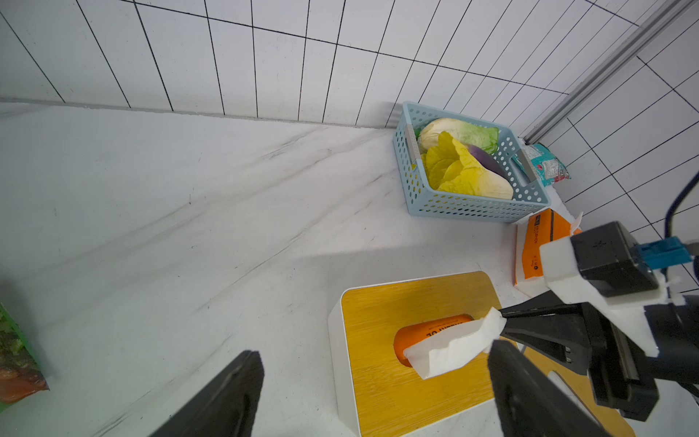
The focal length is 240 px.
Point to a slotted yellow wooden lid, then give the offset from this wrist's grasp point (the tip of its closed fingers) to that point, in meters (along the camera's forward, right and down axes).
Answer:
[397, 363], offset (0.148, 0.035, 0.083)

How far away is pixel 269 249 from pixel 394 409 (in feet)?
0.779

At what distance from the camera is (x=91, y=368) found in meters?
0.240

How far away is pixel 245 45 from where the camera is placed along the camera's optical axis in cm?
37.9

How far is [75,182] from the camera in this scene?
0.311 m

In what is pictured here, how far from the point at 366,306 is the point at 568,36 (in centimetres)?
68.2

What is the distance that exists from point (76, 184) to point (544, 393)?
48.6 cm

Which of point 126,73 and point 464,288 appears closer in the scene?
point 464,288

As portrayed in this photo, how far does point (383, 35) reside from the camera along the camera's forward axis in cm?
42.4

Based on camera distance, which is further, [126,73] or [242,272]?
[126,73]

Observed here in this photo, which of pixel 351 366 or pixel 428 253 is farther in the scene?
pixel 428 253

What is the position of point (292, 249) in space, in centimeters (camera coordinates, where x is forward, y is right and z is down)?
(36.0, -10.2, 4.1)

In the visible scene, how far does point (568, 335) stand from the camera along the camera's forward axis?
0.635 ft

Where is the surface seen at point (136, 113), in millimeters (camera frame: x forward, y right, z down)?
(384, -353, -155)

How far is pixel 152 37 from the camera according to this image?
1.114 feet

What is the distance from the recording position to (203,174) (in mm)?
371

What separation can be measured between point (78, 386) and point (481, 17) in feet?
2.362

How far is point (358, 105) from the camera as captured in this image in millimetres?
526
